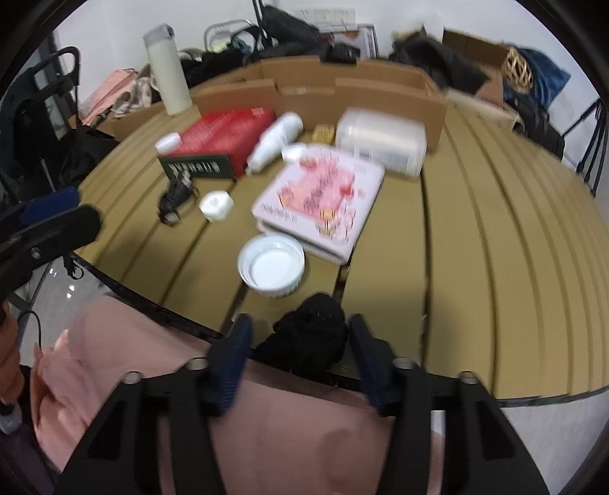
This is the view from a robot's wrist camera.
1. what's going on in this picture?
a gripper is reaching toward a dark object at the edge of a wood-slatted table, with a pink patterned item, a red box, white containers and a cardboard box on top.
2. From this vantage point, how far off is the pink-patterned box at pixel (320, 198)? In cm, please. Number only.
17
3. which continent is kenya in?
kenya is in africa.
4. Please identify which of the white lid at pixel (271, 265) and the white tube at pixel (276, 141) is nearest the camera.
white lid
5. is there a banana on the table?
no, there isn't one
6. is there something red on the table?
yes, there's a red box on it.
